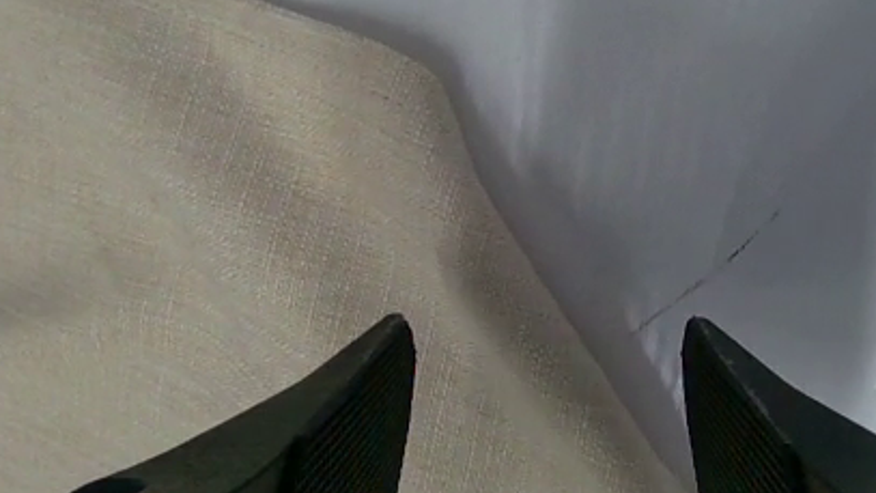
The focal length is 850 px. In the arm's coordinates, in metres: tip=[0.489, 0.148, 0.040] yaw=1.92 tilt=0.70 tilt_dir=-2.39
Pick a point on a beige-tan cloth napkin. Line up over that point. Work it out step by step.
Beige-tan cloth napkin: pixel (151, 184)
Spot straight below the gripper: (579, 300)
Gap right in the picture ≈ -0.103 m
Gap up in the picture ≈ 0.017 m
Picture right, in the arm's axes = (cos(yaw), sin(yaw)) = (cos(1.92), sin(1.92)) = (-0.342, 0.940)
Picture up, in the arm's axes = (-sin(yaw), cos(yaw)) = (-0.940, -0.342)
Move = gap right * picture right + gap up * picture up = -0.103 * (-0.342, 0.940) + 0.017 * (-0.940, -0.342) = (0.019, -0.103) m
New position = tip + move = (0.489, 0.148) + (0.019, -0.103) = (0.508, 0.045) m
Distance to move = sqrt(0.019^2 + (-0.103)^2) = 0.105 m
Lined up before the move (within 0.02 m)? 0.105 >= 0.02, so no
